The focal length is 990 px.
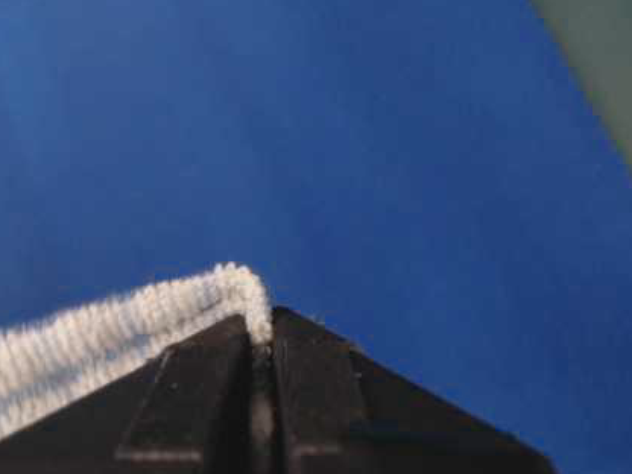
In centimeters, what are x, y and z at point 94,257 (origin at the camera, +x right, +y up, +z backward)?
(-8.3, -0.8, -36.8)

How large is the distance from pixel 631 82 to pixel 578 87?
23 millimetres

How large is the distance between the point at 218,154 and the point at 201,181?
1.5cm

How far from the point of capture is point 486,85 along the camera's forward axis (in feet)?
1.406

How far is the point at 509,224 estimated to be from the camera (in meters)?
0.391

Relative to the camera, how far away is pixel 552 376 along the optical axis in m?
0.358

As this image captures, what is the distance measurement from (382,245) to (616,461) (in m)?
0.115

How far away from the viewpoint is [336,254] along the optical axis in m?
0.377

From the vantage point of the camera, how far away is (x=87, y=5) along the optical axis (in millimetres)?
437

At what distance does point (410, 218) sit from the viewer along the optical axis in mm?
389

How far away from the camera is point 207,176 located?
0.391 meters

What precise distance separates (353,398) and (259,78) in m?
0.329

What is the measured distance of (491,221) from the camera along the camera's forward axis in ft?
1.284

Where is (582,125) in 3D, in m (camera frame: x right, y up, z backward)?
(0.111, 0.046, -0.421)

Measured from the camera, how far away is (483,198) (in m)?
0.397

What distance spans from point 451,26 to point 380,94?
0.172 feet

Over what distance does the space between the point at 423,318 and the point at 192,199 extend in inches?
3.95

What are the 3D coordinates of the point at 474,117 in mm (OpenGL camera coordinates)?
(66, 49, -419)
